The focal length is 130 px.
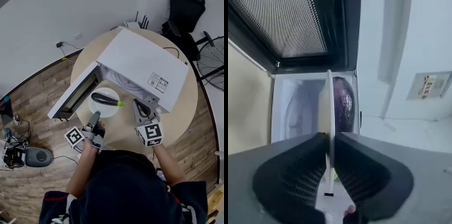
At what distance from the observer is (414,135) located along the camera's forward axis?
1820 mm

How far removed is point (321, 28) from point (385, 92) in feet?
4.609

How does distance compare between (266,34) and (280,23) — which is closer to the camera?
(280,23)

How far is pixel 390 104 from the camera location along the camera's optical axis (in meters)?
1.572

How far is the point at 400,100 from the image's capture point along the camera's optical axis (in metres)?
1.514

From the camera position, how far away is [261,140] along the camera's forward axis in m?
0.320

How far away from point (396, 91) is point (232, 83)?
1459 millimetres

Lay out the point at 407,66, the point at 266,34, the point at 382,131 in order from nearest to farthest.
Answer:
the point at 266,34
the point at 407,66
the point at 382,131

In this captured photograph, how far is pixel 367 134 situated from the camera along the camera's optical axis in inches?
73.50

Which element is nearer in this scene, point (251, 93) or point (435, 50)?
point (251, 93)

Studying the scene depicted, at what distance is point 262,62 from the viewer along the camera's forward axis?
25.7 centimetres

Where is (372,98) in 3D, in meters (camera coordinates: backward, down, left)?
(-1.546, -0.159, -0.396)

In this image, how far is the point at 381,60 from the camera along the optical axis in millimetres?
1201

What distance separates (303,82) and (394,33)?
1.001 m

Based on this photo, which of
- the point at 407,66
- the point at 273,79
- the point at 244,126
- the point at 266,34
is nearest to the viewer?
the point at 266,34

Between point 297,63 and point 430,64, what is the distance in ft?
4.303

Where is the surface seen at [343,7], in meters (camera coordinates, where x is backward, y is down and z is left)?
(-0.122, -0.130, -0.007)

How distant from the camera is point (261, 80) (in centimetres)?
31.0

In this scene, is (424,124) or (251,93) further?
(424,124)

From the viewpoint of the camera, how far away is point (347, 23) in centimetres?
15.1

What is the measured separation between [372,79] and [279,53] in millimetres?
1304

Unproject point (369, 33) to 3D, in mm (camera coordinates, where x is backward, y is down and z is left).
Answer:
(-959, -683, -281)

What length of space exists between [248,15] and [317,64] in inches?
7.04
